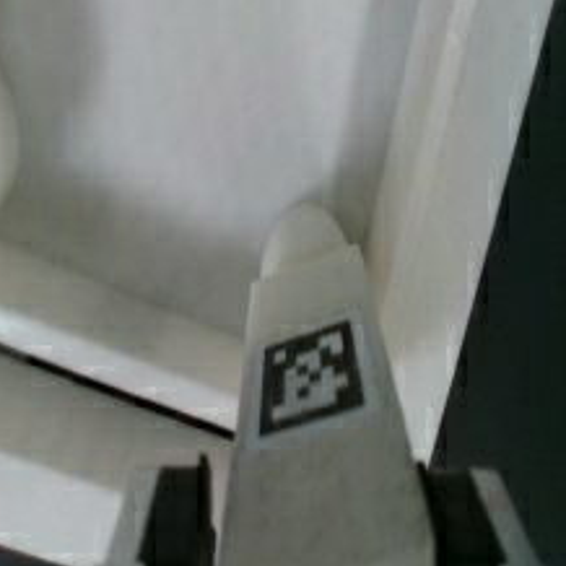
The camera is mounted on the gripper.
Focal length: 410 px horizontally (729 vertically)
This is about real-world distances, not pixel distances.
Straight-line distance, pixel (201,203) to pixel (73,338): 4.6 cm.
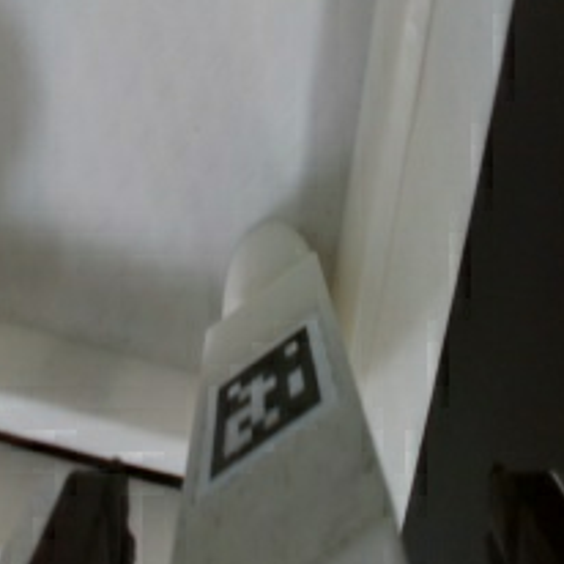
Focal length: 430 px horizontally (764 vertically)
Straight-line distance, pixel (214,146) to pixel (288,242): 2.8 cm.
